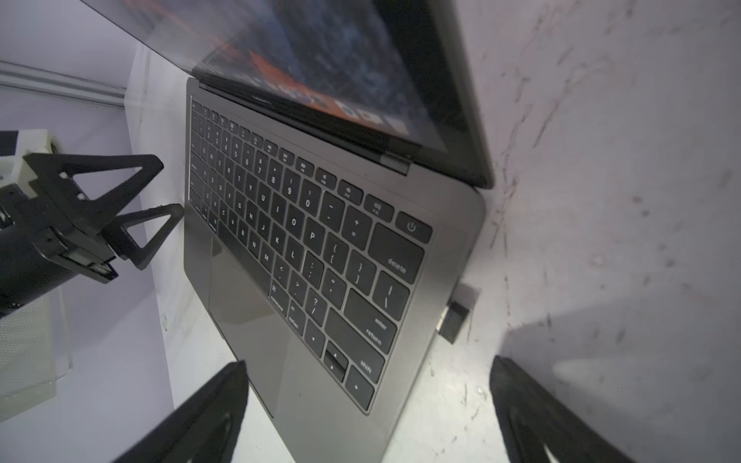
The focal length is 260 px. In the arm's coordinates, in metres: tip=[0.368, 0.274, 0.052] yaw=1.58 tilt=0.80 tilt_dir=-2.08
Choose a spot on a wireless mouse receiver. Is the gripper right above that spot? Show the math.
Wireless mouse receiver: at (454, 317)
Going straight down, the gripper lands at: (410, 342)
Gap right in the image ≈ 0.017 m
Gap up in the image ≈ 0.014 m
Image right, in the arm's axes = (cos(yaw), sin(yaw)) = (cos(1.58), sin(1.58)) = (-0.009, 1.000)
Image up, in the arm's axes = (-sin(yaw), cos(yaw)) = (-1.000, -0.009)
Move = gap right × image right + gap up × image up = 0.017 × (-0.009, 1.000) + 0.014 × (-1.000, -0.009) = (-0.014, 0.017) m
Goal = tip + move = (0.368, 0.274) + (-0.014, 0.017) = (0.354, 0.291) m
Length of the move = √((-0.014)² + 0.017²) = 0.022 m
Lined up (within 0.02 m)? 0.022 ≥ 0.02, so no
